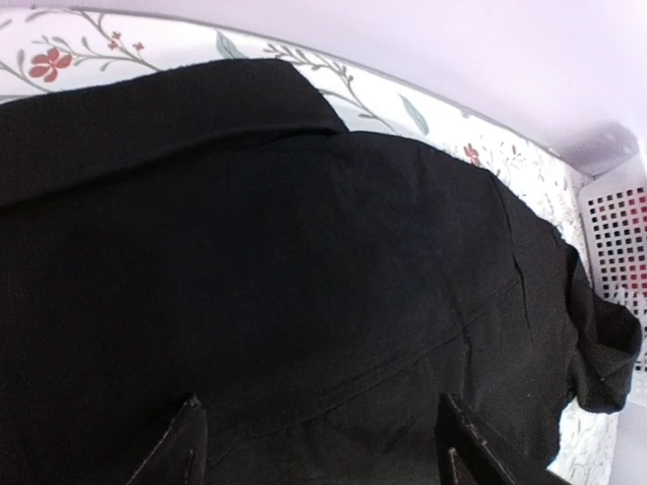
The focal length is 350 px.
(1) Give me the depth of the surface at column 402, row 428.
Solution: about 12.3 centimetres
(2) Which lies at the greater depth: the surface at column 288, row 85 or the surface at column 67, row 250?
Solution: the surface at column 288, row 85
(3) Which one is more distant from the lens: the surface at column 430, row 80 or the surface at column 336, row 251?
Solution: the surface at column 430, row 80
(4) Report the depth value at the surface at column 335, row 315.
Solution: about 11.5 centimetres
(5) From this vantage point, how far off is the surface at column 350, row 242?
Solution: about 12.6 centimetres
